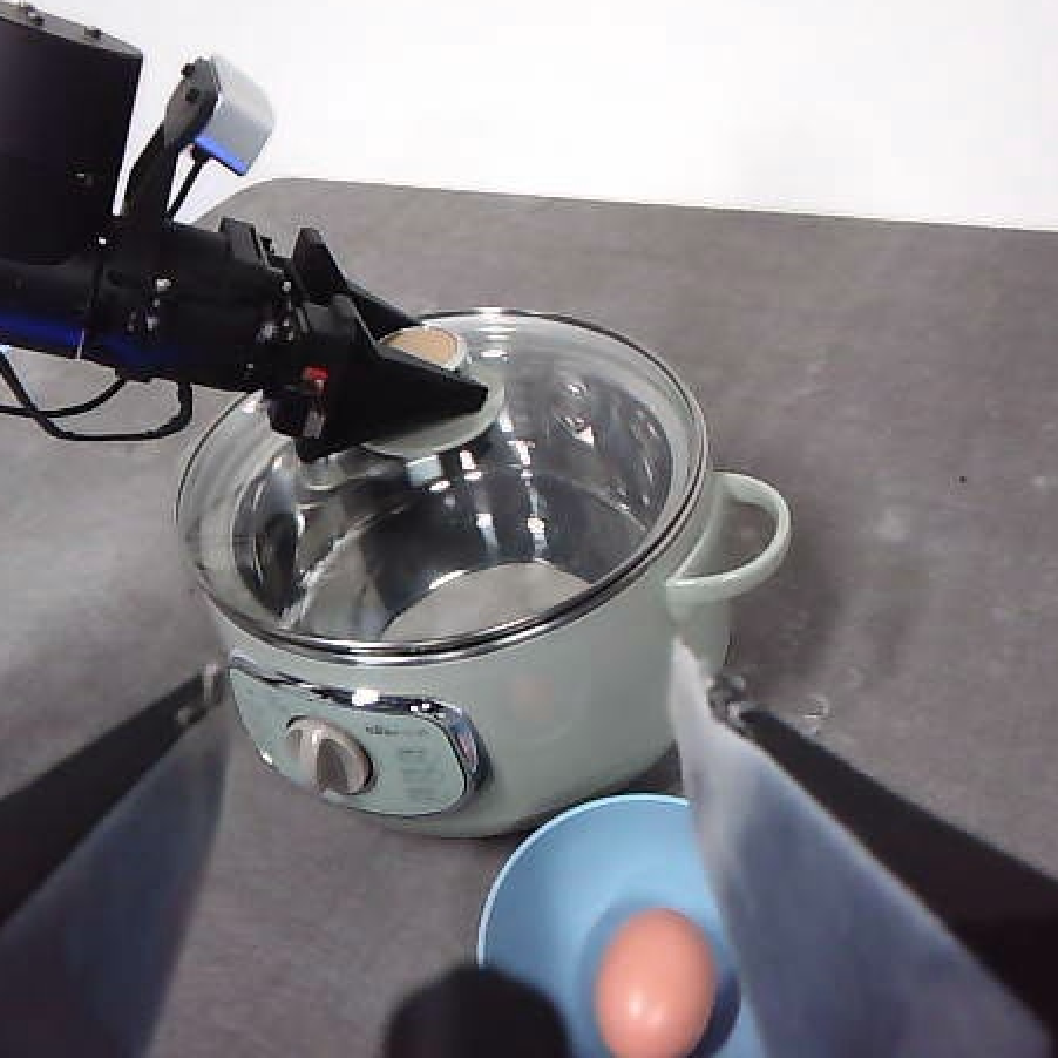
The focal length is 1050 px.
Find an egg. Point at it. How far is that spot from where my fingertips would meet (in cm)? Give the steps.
Where the fingertips would meet: pixel (458, 696), depth ≈ 13.4 cm
Egg: pixel (655, 984), depth ≈ 37.5 cm
Ahead = object depth - fingertip depth = 37.5 - 13.4 = 24.1 cm
Right of the fingertips ≈ 6.9 cm
Down from the fingertips ≈ 14.8 cm
Distance = sqrt(ahead^2 + right^2 + down^2) = sqrt(24.1^2 + 6.9^2 + 14.8^2) = 29.1 cm
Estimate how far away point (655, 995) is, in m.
0.373
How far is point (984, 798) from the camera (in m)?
0.442
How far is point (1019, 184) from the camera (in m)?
0.731
